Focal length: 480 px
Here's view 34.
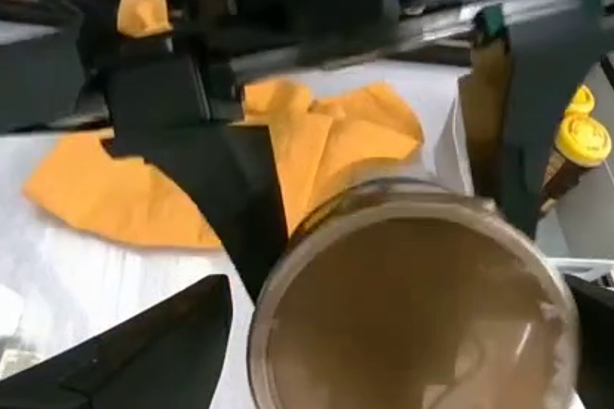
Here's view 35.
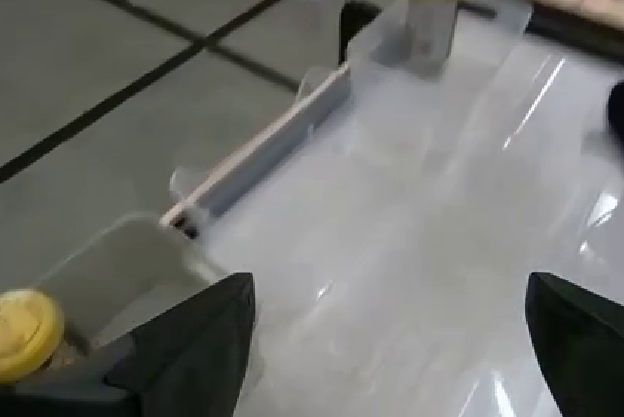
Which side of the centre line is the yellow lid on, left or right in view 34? right
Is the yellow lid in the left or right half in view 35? left
